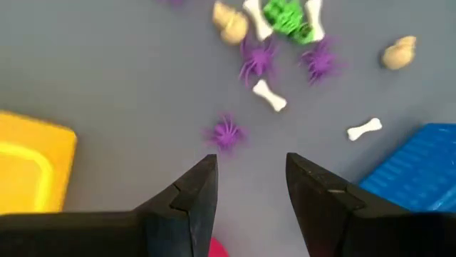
Query: To land on the blue tray at (412, 179), should the purple spider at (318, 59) move up or down on screen?
Result: down
Query: Which direction, right or left, would a robot push the purple spider to get it to the blue tray at (412, 179)?
Result: right
Query: Say right or left: where is the white bone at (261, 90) relative to the gripper jaws in the photo?
Result: right
Query: Should the gripper move down or up in the image if it needs to back off from the white bone?
Result: down
